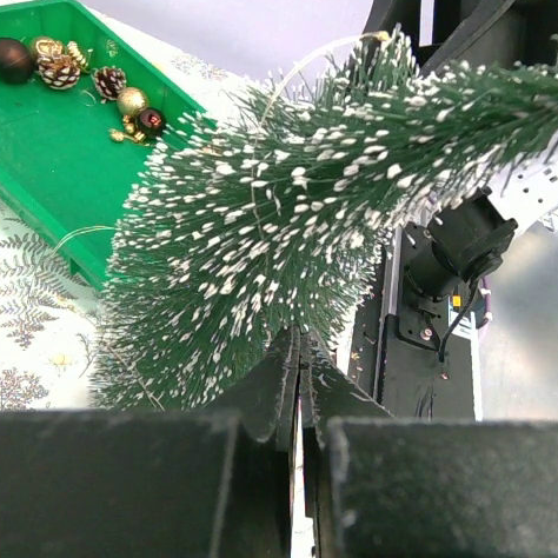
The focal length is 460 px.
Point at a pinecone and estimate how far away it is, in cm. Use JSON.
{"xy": [58, 70], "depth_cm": 53.8}
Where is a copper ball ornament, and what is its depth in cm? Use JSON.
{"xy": [11, 60], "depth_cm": 51.5}
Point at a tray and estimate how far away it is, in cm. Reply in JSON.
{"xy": [39, 148], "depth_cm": 50.6}
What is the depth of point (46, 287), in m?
0.43
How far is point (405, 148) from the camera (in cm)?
11.3
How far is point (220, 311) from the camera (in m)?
0.17
